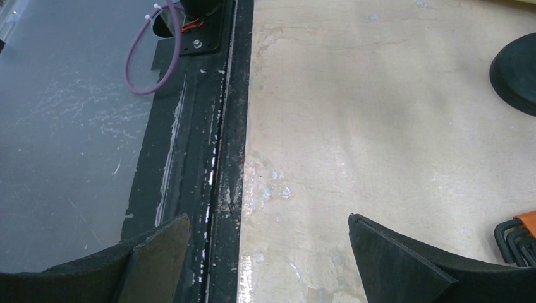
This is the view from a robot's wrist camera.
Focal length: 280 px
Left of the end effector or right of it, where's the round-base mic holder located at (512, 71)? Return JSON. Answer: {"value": "right"}
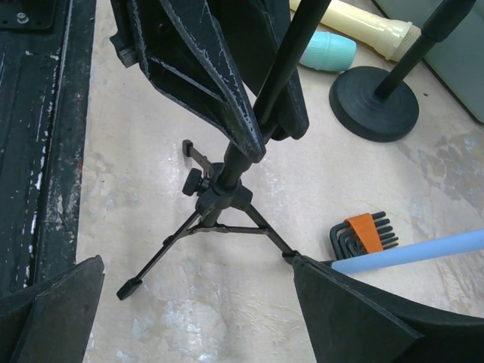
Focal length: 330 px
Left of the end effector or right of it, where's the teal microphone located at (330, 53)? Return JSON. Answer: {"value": "right"}
